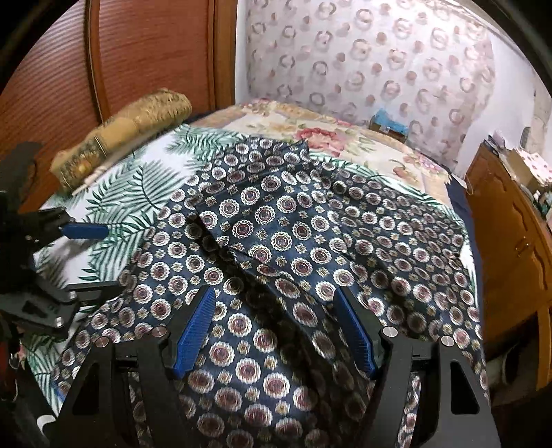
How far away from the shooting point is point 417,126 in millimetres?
1305

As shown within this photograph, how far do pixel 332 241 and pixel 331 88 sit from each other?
186.0cm

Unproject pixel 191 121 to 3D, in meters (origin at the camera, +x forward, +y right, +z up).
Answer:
(0.901, -0.408, 0.563)

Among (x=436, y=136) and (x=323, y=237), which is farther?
(x=436, y=136)

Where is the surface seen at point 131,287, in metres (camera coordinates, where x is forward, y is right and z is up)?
(0.148, -0.120, -0.044)

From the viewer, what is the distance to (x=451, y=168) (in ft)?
4.353

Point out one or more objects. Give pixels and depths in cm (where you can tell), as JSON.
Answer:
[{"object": "floral blanket", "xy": [327, 134], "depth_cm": 95.1}, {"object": "garment", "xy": [269, 220], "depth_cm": 17.4}, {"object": "wooden louvred wardrobe", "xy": [148, 51]}]

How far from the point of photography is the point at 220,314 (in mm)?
143

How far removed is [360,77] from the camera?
4.259ft

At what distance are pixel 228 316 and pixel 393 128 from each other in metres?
1.767

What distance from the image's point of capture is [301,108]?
117.2 cm

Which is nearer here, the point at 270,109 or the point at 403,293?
the point at 403,293

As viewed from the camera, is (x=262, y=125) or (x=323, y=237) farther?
(x=262, y=125)

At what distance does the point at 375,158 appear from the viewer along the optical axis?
33.53 inches

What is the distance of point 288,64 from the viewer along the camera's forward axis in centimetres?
146.3

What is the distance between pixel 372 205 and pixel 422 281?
9.9 cm

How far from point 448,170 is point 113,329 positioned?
2128 mm

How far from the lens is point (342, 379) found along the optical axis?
0.104m
